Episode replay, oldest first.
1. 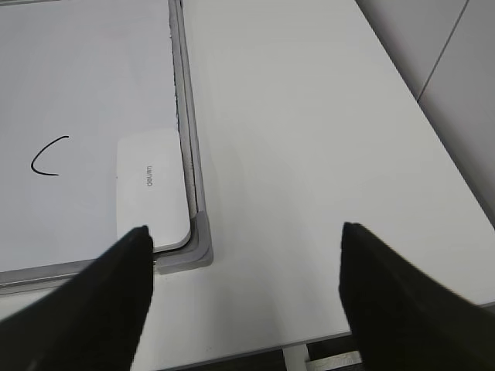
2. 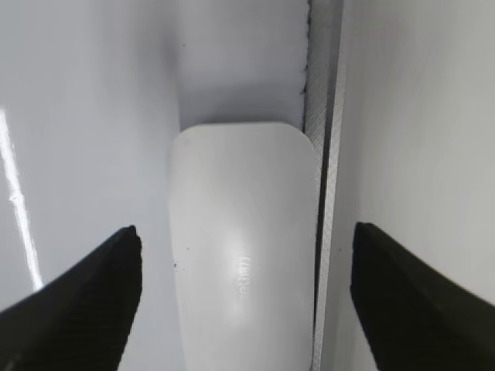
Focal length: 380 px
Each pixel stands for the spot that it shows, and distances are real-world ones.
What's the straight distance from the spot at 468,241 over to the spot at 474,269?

0.7 in

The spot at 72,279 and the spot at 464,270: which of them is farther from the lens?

The spot at 464,270

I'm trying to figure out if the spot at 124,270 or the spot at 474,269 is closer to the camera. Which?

The spot at 124,270

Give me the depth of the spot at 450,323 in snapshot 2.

2.7 in

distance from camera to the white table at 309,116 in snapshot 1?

17.3 in

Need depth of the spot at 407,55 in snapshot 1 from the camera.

19.4 in

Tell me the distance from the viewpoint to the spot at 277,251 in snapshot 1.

13.4 in

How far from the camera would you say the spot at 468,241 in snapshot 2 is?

8.4 in

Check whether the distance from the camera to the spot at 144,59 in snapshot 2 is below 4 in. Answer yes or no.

No

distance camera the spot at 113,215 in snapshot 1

14.0 in

